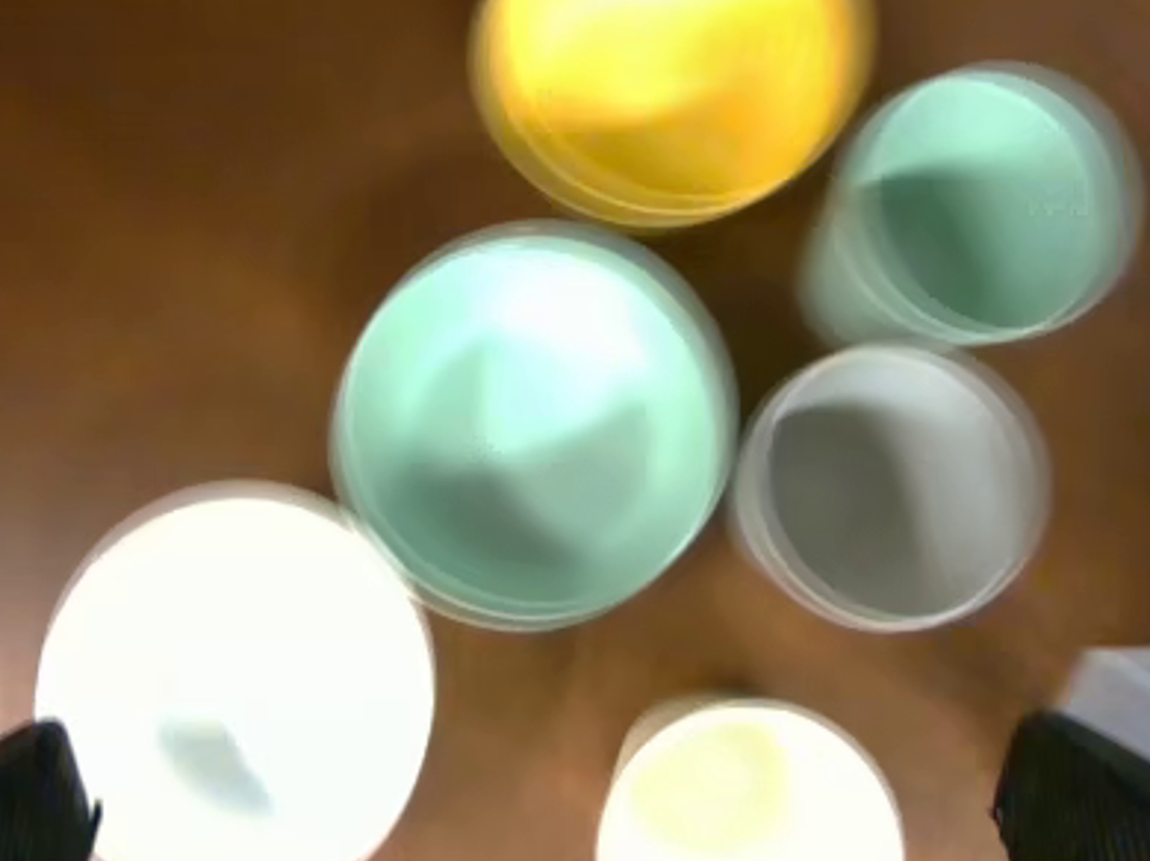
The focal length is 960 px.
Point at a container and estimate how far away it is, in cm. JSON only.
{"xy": [894, 467], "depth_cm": 30.1}
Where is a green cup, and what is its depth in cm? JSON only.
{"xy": [535, 402], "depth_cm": 34.2}
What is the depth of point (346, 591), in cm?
31.6
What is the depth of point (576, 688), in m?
0.33
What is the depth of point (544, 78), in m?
0.35
